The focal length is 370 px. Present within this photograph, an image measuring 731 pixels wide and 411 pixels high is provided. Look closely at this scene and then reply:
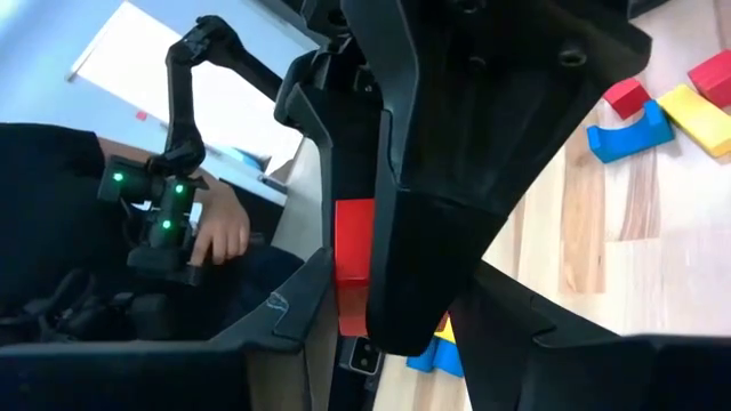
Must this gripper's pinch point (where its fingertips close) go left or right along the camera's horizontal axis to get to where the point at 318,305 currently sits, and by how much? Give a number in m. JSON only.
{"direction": "left", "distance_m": 0.019}

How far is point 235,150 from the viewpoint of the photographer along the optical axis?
3759mm

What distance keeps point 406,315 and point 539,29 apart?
2.45 inches

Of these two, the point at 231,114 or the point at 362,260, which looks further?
the point at 231,114

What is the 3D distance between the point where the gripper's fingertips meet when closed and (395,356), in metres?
0.418

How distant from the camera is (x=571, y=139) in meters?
0.422

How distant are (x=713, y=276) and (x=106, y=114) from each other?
3418 millimetres

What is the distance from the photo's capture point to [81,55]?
2.711 metres

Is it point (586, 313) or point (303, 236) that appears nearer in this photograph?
point (586, 313)

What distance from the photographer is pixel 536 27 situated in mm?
66

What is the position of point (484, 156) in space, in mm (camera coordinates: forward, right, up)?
(77, 25, 10)

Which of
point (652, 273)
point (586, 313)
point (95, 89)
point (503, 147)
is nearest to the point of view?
point (503, 147)

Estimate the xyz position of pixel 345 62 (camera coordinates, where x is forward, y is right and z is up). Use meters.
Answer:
(0.132, -0.007, 0.051)

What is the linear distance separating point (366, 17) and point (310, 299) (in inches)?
2.24

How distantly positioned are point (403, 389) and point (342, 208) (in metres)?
0.417

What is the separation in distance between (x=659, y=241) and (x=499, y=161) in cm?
32.0

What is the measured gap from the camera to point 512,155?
3.02 inches

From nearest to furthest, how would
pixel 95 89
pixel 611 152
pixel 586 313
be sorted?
pixel 586 313 < pixel 611 152 < pixel 95 89

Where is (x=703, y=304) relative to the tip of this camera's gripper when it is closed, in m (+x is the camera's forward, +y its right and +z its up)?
(0.158, 0.236, -0.054)

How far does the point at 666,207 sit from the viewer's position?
1.030 feet

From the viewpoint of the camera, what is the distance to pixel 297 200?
3646 mm

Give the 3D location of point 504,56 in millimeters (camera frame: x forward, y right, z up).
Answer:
(74, 28, 30)

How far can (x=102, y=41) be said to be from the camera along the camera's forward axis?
109.68 inches

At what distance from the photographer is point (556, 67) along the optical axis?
0.245 feet

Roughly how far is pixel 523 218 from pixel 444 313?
1.242 ft

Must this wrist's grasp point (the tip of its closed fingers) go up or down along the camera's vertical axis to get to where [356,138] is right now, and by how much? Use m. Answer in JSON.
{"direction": "up", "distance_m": 0.041}
